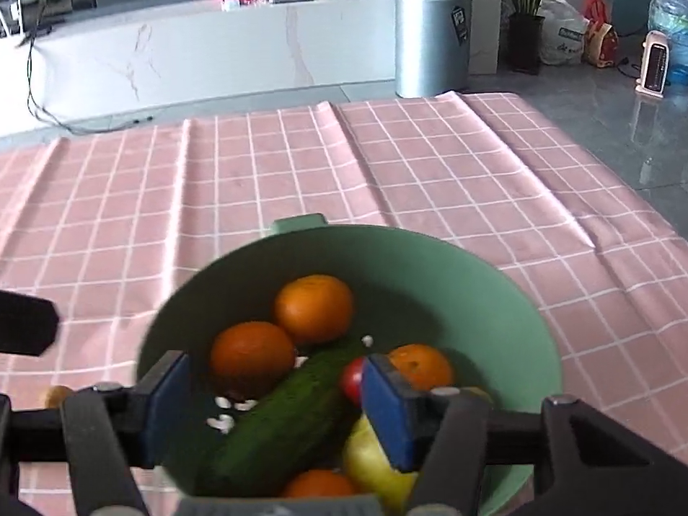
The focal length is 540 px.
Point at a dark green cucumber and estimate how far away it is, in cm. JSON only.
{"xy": [279, 442], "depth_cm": 22.5}
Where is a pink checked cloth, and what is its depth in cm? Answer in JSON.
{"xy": [99, 223], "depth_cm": 48.1}
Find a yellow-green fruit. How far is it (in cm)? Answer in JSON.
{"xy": [367, 468], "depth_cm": 21.7}
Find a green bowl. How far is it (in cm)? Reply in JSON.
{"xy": [420, 289], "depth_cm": 30.4}
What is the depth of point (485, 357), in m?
0.275
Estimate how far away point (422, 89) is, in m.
1.616
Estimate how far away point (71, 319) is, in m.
0.377
